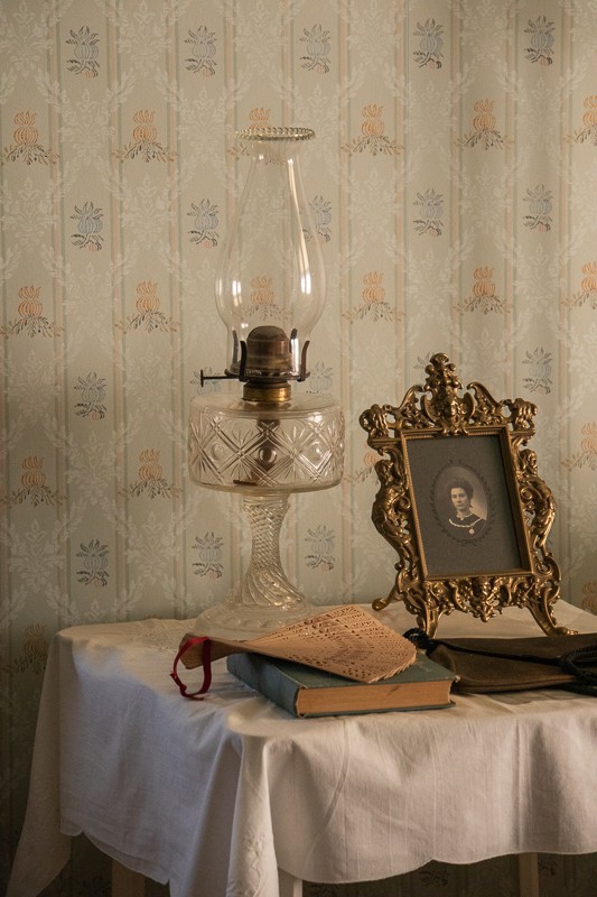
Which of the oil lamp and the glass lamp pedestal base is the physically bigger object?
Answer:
The oil lamp.
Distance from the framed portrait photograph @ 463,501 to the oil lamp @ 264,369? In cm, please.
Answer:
23 centimeters.
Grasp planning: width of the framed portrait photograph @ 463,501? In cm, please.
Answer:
16 centimeters.
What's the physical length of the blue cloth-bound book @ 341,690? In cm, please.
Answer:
17 centimeters.
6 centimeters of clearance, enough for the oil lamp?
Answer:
No.
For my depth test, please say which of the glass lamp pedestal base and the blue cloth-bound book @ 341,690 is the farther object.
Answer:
The glass lamp pedestal base.
